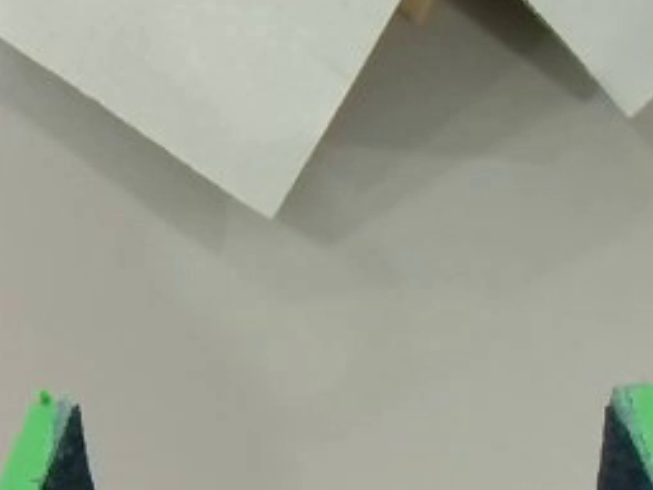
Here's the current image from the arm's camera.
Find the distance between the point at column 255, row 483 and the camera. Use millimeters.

about 406mm

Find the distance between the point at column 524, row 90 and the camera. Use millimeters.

about 404mm

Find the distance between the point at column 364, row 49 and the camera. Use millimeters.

about 325mm

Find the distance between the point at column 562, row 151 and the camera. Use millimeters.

about 404mm

